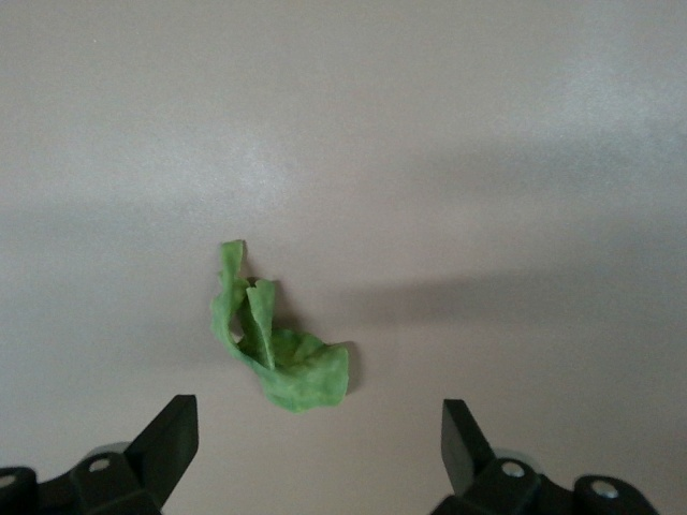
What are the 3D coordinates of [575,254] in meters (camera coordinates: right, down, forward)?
(0.148, -0.005, 0.268)

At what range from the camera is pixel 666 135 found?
0.817 feet

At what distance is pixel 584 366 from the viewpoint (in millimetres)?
283

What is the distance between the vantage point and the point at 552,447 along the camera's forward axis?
0.297 metres

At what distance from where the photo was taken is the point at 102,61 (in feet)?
0.877

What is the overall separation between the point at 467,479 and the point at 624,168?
228 mm

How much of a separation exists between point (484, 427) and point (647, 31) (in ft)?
0.885

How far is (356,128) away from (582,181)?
5.71 inches

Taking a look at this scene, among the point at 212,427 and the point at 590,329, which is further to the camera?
the point at 212,427

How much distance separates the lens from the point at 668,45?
239 millimetres

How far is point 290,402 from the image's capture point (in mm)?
285

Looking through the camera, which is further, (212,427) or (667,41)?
(212,427)

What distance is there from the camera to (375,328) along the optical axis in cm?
28.9

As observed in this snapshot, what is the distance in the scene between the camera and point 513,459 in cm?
10.8

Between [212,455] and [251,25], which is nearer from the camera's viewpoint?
[251,25]

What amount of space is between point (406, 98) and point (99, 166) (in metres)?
0.211

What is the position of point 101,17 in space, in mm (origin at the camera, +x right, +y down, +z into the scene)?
(-156, -155, 262)
